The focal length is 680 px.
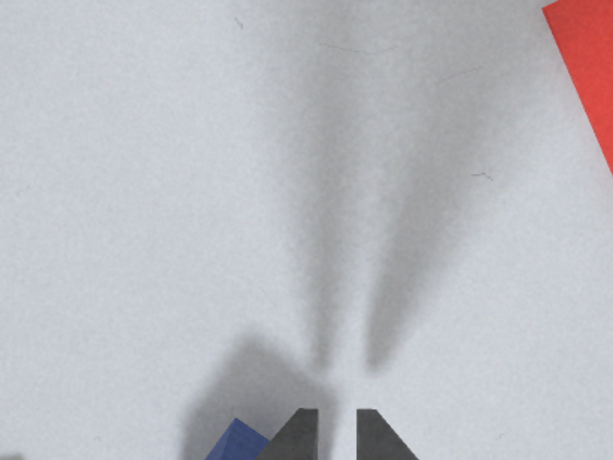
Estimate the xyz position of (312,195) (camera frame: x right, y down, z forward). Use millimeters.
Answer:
(1, -8, 156)

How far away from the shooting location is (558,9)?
14.3 centimetres

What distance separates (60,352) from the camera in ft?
0.542

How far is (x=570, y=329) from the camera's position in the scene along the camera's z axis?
0.517ft

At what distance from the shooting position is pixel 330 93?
0.497 feet

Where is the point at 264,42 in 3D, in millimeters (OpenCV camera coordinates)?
(-9, -42, 150)

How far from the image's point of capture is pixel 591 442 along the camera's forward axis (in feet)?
0.531

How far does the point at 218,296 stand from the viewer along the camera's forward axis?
16.1 centimetres

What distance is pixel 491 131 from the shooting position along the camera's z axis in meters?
0.151

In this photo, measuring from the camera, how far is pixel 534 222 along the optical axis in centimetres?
15.4

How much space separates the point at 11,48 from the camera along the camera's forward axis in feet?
0.505
